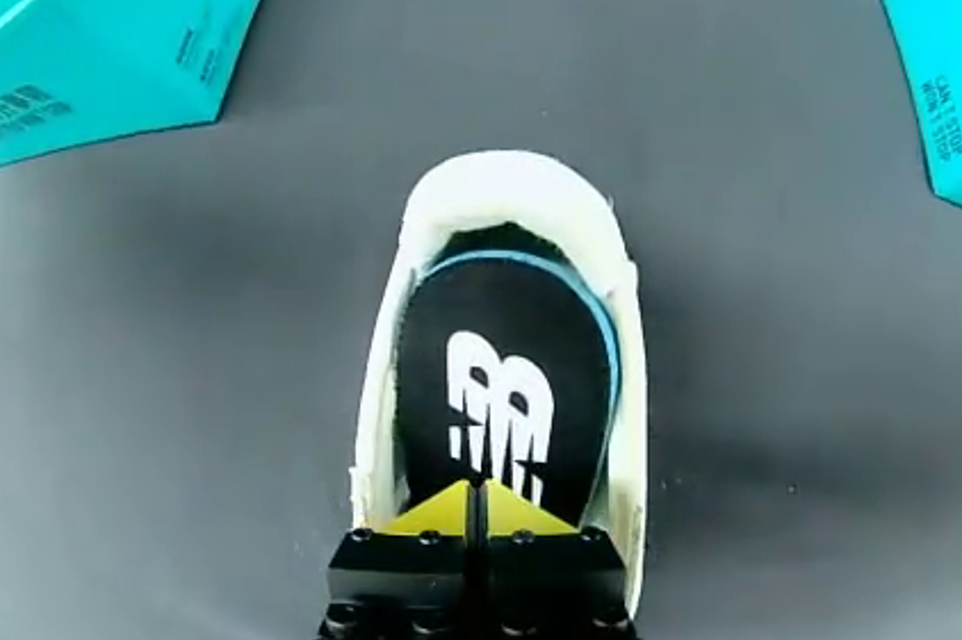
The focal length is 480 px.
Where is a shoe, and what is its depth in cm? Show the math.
Position in the image: (507, 360)
Edges: (371, 355), (644, 390)
Size in the image = sqrt((644 - 371)**2 + (390 - 355)**2) = 275 px
Actual size ~ 7.0 cm
Distance from the camera = focal length * actual size / size in the image = 480 * 7.0 / 275 = 12.2 cm
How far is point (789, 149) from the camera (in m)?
0.191
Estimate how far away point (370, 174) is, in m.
0.211
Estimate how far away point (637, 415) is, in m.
0.108
